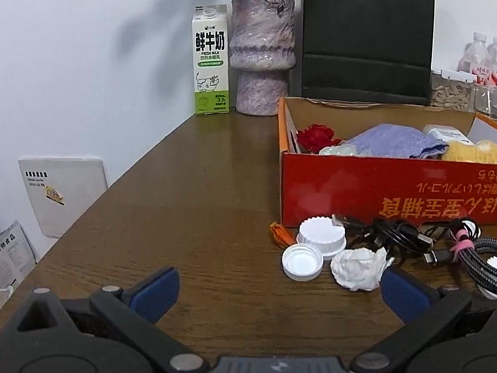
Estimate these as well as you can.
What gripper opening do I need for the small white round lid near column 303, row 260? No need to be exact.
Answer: 0.03 metres
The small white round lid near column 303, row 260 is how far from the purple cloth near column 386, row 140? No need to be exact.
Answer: 0.23 metres
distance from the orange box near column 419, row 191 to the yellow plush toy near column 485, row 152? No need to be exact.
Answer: 0.15 metres
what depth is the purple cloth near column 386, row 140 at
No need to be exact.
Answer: 0.39 metres
